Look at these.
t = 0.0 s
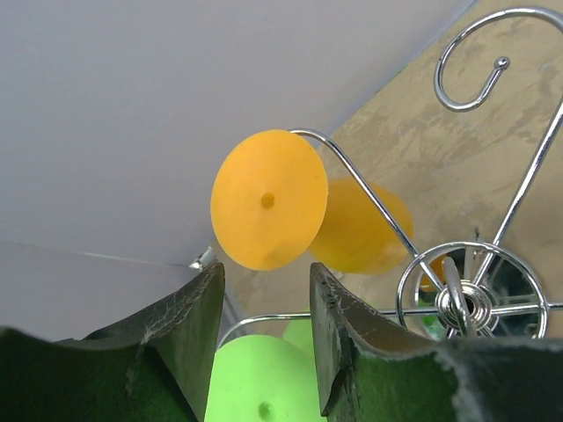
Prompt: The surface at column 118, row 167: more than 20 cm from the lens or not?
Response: yes

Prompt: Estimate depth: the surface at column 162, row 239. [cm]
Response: around 57.1 cm

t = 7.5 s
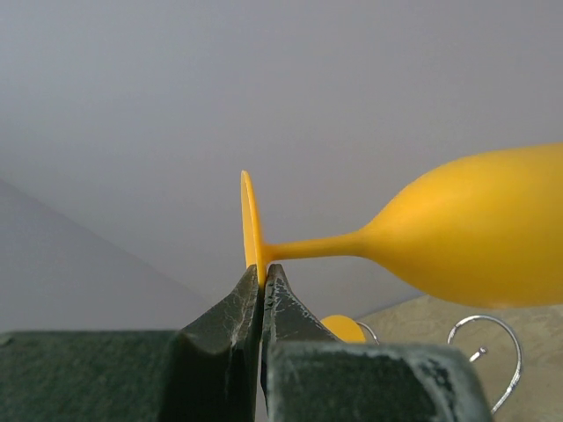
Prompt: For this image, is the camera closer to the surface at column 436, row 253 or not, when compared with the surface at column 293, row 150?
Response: yes

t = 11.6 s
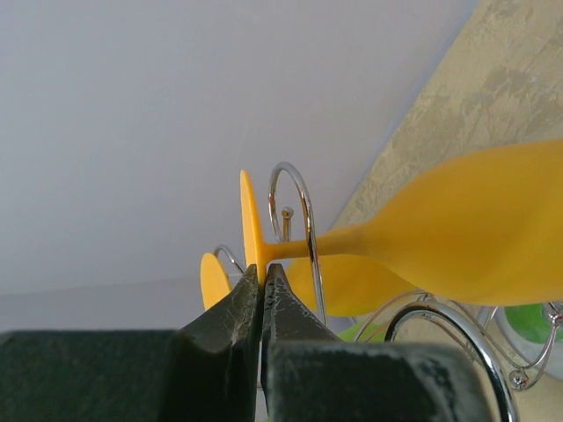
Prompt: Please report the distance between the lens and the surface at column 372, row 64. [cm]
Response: around 45.1 cm

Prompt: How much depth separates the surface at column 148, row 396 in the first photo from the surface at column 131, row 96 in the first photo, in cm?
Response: around 29.9 cm

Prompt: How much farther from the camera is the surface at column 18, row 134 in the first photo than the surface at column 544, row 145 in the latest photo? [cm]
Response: 17.3 cm

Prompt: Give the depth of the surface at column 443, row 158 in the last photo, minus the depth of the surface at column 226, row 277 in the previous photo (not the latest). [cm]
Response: -16.1 cm

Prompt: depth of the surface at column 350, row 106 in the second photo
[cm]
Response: around 41.2 cm

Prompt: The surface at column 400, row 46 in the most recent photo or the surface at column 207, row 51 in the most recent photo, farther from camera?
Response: the surface at column 400, row 46 in the most recent photo

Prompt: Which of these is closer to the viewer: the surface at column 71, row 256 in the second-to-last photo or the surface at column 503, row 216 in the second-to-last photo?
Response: the surface at column 503, row 216 in the second-to-last photo

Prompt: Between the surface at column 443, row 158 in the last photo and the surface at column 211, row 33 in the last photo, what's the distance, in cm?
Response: around 33.4 cm

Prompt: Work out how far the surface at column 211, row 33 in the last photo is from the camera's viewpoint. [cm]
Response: around 35.9 cm

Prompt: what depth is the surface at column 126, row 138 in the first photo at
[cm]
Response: around 40.0 cm

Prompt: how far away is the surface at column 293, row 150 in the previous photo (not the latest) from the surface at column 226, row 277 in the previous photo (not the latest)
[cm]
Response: around 29.2 cm

